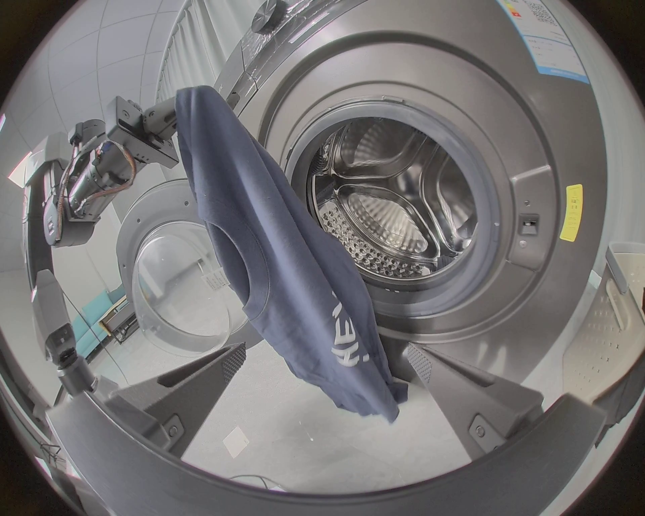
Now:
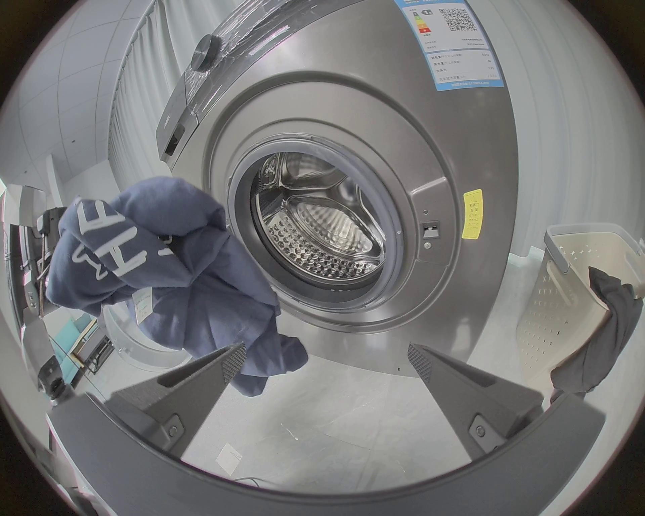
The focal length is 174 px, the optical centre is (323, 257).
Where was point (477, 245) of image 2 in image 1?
[571, 250]
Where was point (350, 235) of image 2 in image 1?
[402, 232]
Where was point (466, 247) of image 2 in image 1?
[560, 251]
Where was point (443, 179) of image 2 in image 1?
[548, 168]
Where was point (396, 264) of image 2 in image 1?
[485, 263]
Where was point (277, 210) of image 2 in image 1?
[326, 200]
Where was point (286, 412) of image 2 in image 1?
[311, 415]
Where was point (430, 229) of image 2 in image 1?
[528, 224]
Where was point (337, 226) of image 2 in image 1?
[389, 222]
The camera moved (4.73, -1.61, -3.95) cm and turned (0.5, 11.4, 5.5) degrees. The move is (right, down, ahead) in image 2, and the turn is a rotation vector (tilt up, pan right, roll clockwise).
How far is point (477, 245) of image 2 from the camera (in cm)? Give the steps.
Same point in image 1: (571, 250)
Lens distortion: too large to triangulate
Depth ≈ 15.7 cm
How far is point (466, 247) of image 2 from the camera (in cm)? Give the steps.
Same point in image 1: (560, 251)
Lens distortion: too large to triangulate
Depth ≈ 16.5 cm
